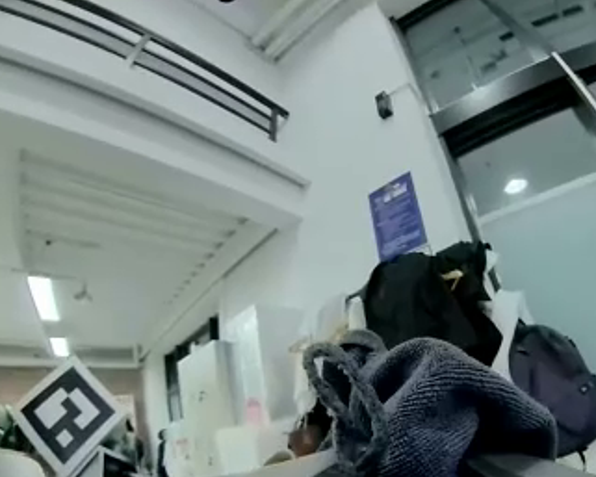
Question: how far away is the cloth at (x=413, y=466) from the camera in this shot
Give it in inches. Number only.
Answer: 1.9

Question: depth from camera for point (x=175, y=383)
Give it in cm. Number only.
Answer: 405.3

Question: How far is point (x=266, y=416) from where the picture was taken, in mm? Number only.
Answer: 1349

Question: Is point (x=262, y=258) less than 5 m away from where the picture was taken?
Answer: Yep

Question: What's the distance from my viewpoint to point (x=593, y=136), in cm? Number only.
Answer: 102.3

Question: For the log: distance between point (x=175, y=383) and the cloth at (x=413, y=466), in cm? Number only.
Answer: 488.1

